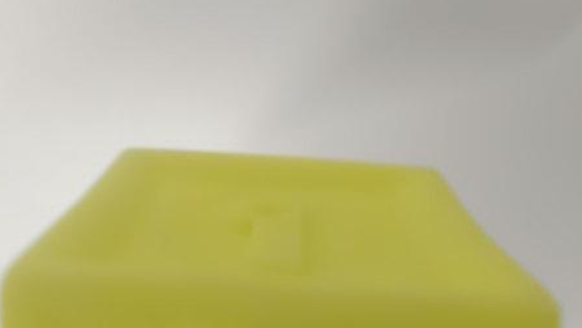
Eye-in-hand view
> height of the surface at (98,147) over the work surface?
0.0 inches
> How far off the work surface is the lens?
9.0 inches
